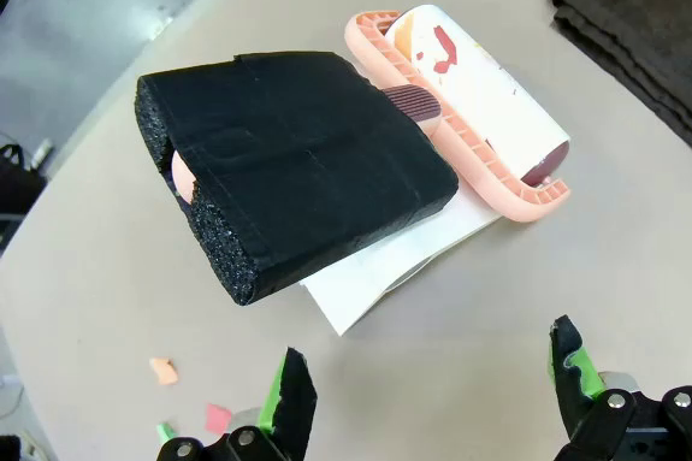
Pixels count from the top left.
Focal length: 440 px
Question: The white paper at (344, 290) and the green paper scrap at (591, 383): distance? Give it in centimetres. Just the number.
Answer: 14.4

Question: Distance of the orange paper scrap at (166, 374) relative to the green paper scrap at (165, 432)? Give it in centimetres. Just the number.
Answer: 4.5

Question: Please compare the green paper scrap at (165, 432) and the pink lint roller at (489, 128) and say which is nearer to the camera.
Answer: pink lint roller

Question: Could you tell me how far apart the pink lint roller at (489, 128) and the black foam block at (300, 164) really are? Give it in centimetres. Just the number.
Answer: 10.1

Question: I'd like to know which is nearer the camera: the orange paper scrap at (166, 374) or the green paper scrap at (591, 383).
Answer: green paper scrap

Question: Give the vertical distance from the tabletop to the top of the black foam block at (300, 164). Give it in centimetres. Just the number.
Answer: 15.2

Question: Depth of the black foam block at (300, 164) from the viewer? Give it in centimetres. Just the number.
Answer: 12.4

